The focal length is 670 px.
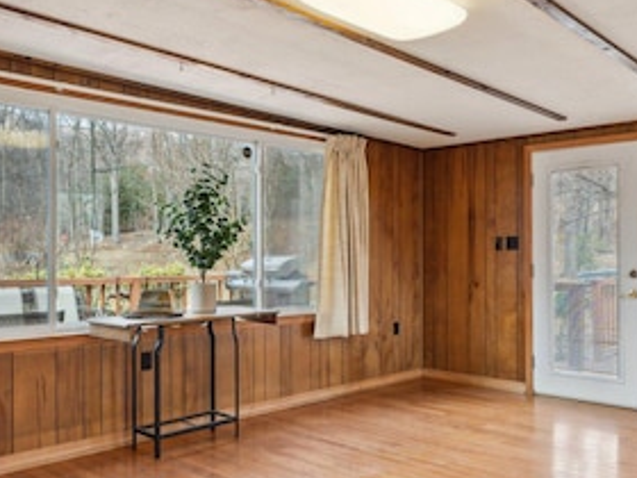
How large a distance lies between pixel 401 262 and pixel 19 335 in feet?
11.5

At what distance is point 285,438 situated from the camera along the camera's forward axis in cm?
447

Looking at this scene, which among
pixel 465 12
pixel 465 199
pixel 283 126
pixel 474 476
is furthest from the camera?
pixel 465 199

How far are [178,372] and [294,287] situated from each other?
4.35 feet

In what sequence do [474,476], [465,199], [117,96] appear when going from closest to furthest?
1. [474,476]
2. [117,96]
3. [465,199]

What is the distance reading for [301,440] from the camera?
14.5 feet

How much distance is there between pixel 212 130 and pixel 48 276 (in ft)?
5.01

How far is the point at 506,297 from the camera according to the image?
19.4 feet

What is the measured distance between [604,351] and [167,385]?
132 inches

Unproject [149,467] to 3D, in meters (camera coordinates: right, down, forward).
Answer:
(-0.95, 1.30, 3.88)

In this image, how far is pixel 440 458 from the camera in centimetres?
394

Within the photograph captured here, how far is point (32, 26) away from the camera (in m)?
3.24

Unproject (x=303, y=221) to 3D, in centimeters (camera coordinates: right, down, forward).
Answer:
(-11, -14, 565)

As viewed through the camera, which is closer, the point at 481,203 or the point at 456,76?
the point at 456,76

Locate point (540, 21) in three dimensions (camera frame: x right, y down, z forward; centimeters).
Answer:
(101, -98, 298)

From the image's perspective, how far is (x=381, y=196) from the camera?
242 inches

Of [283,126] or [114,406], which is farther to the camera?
[283,126]

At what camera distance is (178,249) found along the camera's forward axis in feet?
15.0

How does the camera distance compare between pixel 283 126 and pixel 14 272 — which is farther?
pixel 283 126

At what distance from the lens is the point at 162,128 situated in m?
4.62

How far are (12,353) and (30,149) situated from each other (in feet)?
3.84

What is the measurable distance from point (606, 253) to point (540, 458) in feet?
6.65

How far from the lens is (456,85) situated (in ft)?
13.4
